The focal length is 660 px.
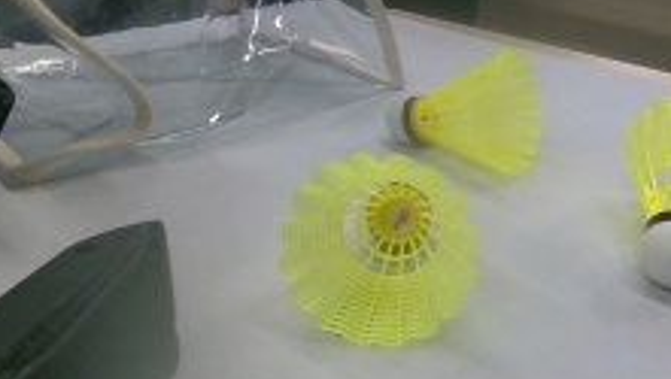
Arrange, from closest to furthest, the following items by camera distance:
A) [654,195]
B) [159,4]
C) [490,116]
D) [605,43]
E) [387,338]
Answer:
[387,338] < [654,195] < [490,116] < [159,4] < [605,43]

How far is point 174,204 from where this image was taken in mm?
318

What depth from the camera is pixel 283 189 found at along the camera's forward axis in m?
0.326

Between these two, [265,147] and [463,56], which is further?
[463,56]

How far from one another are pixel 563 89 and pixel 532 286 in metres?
0.243

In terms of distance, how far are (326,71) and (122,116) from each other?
14.9cm

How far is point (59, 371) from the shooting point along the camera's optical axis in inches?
2.54

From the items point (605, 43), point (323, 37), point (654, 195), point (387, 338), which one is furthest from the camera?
point (605, 43)

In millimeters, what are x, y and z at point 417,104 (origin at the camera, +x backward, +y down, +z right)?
(-353, -46, 45)

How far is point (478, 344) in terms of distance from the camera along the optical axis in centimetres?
21.8

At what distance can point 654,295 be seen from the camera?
235 millimetres

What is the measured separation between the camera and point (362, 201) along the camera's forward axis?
0.821ft

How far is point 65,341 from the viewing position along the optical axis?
2.59 inches

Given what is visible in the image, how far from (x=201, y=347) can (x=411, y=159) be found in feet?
0.553

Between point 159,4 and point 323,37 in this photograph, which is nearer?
point 159,4

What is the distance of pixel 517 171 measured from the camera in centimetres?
32.9

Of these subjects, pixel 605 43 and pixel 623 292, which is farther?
pixel 605 43

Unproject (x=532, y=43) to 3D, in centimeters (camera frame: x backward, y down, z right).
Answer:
(-63.1, -14.4, 19.5)

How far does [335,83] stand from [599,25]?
146.6 cm

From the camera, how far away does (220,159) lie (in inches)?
14.27

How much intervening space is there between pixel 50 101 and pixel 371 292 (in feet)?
0.999

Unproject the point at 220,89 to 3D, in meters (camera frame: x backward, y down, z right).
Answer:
(-0.464, -0.068, -0.076)

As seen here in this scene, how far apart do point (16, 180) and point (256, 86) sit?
0.174 meters
